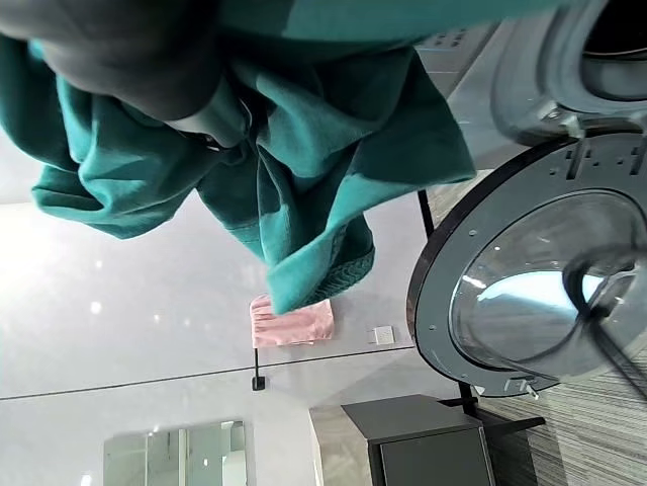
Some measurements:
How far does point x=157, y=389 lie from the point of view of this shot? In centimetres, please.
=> Estimated at 126.9 cm.
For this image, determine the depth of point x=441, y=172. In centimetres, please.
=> That's 8.5 cm.
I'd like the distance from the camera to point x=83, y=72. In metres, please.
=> Depth: 0.052 m.
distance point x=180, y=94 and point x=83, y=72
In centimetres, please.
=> Somewhere around 1.5 cm.
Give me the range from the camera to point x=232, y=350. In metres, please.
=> Point x=232, y=350 sits about 1.332 m away.
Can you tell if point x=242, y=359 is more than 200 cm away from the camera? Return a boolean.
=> False
